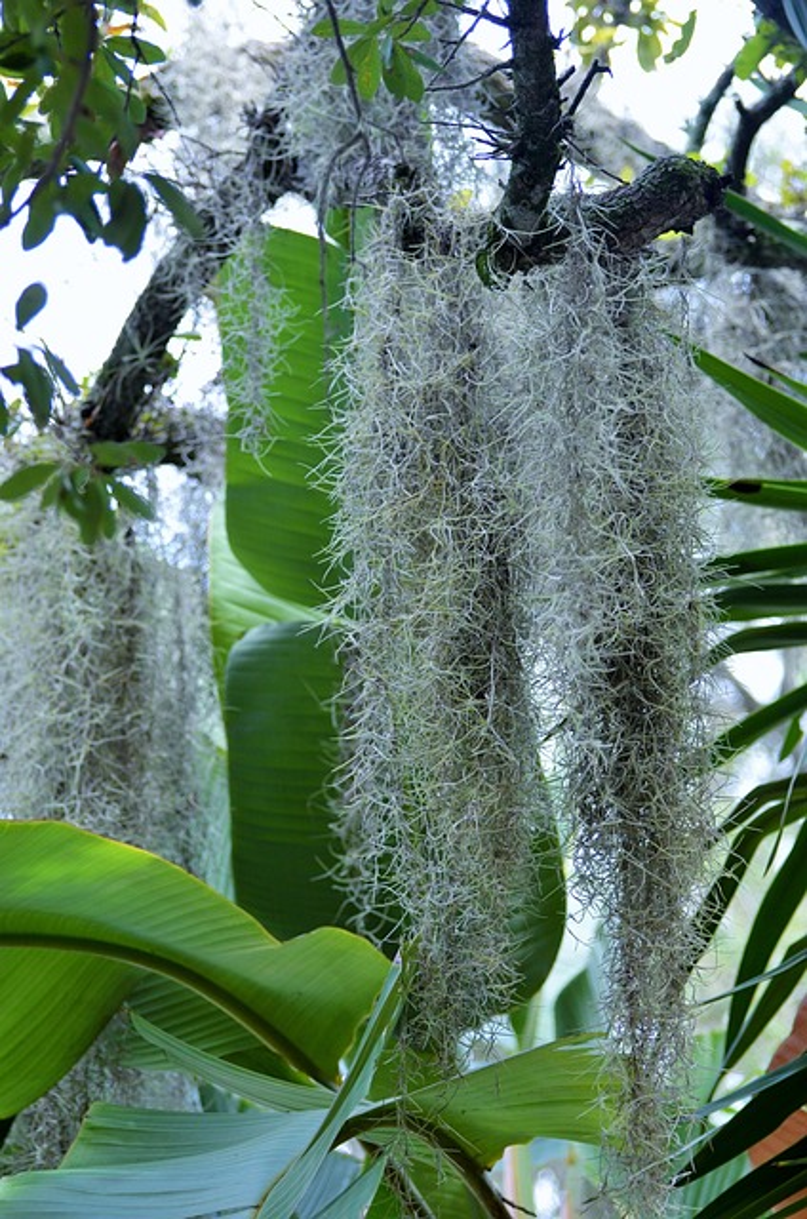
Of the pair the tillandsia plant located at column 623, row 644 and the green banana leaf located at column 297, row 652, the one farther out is the green banana leaf.
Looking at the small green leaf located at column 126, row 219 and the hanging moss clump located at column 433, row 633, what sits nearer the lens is the small green leaf.
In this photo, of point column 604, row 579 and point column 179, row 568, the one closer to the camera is point column 604, row 579.
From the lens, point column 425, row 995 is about 225 centimetres away.
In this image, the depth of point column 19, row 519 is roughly 338 centimetres.
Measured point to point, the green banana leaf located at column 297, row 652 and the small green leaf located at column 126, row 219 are 123 centimetres apart.
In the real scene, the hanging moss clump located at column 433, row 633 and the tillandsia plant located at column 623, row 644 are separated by 20 centimetres, point to point.
